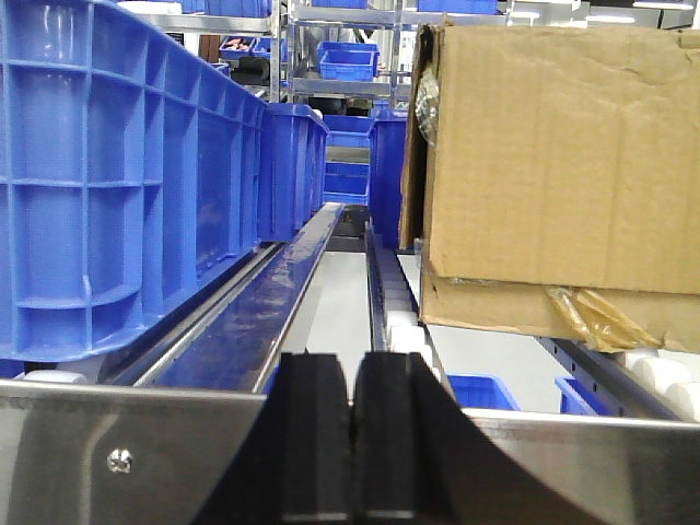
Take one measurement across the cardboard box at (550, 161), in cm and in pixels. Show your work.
True size ≈ 18.8 cm
Edges: (549, 336), (552, 27)
Size in the image = √((552 - 549)² + (336 - 27)²) = 309 px
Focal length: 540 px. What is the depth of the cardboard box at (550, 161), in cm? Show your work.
Depth = focal length × true size / size in the image = 540 × 18.8 / 309 = 32.9 cm
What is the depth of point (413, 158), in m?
0.390
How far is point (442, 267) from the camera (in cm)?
33.5
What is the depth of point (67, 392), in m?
0.195
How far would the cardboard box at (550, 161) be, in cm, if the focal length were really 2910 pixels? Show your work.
Depth = focal length × true size / size in the image = 2910 × 18.8 / 309 = 177.0 cm
